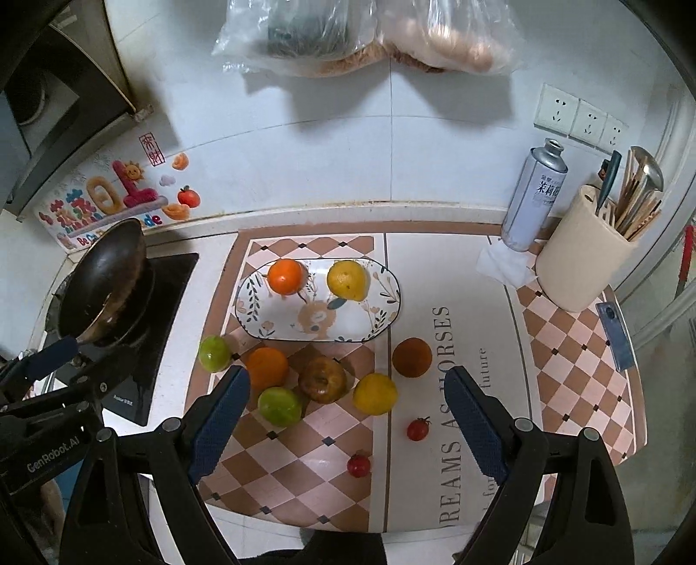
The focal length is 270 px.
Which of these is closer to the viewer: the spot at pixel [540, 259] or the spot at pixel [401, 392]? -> spot at pixel [401, 392]
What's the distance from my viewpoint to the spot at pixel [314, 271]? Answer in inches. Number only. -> 19
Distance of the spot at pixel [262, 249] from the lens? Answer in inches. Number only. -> 21
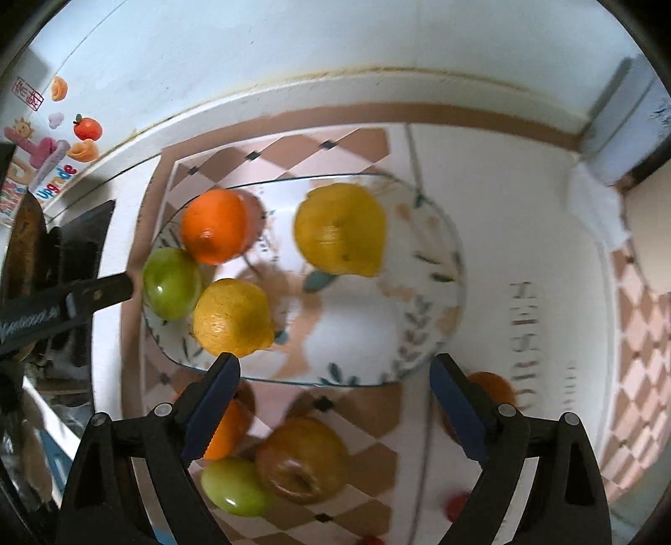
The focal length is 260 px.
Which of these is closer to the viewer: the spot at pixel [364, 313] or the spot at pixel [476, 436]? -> spot at pixel [476, 436]
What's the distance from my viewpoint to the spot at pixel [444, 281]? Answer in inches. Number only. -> 7
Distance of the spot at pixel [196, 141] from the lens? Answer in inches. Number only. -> 10
